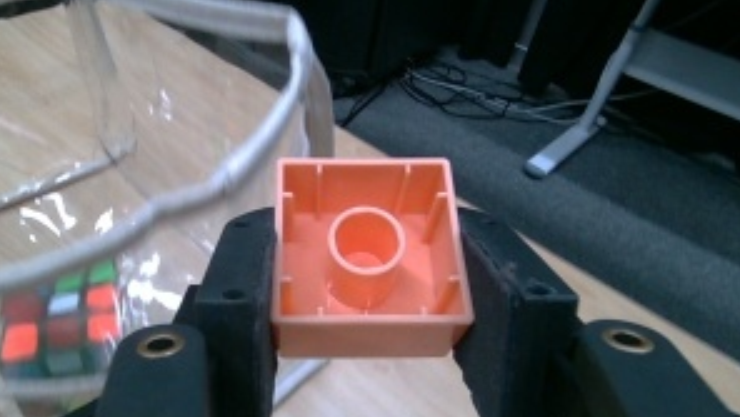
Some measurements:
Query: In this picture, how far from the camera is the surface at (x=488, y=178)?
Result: 161 centimeters.
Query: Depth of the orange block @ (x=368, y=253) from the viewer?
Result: 10 centimeters.
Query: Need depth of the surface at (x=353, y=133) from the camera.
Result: 166 centimeters.
